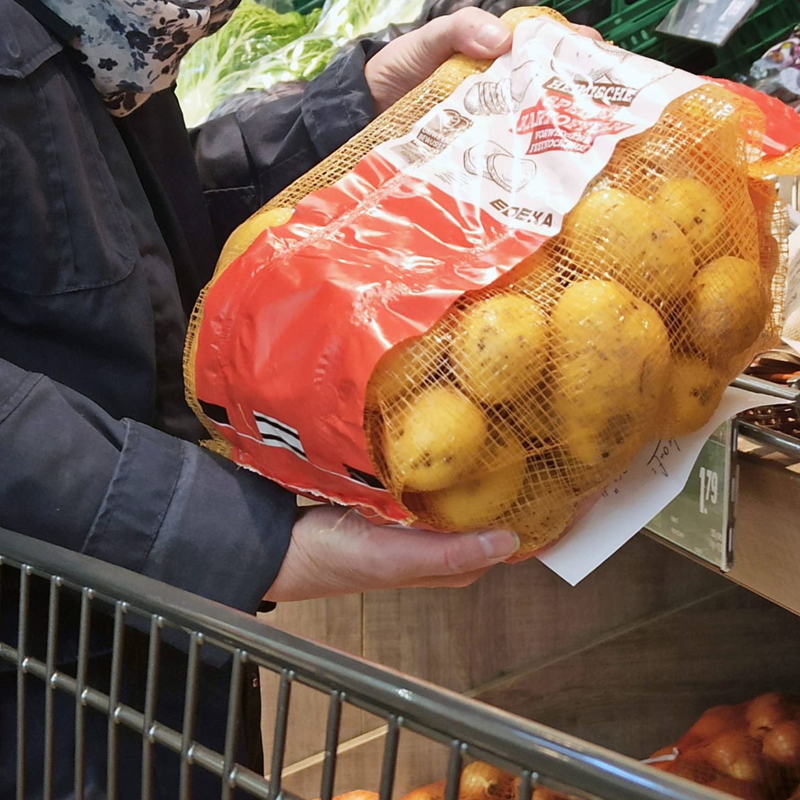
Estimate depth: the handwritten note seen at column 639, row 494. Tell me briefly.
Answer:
Close to 31.9 inches.
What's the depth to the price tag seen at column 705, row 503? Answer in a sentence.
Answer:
I'd say 36.0 inches.
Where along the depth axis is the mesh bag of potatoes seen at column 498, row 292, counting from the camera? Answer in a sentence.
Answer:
Its depth is about 29.9 inches.
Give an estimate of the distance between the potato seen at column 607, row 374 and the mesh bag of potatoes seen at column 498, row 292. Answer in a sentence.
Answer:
It's about 2.7 inches.
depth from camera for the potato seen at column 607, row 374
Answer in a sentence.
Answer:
It's 29.2 inches away.
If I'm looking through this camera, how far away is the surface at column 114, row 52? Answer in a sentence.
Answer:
It's about 33.4 inches away.
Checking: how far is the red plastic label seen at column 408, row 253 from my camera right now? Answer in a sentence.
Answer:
The camera is 30.9 inches from the red plastic label seen at column 408, row 253.
